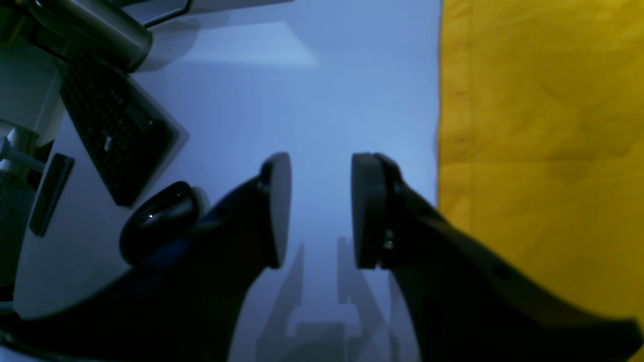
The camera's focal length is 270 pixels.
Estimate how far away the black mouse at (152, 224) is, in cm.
30.8
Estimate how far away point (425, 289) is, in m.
0.08
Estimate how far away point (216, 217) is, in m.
0.08
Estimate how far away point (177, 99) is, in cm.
40.2
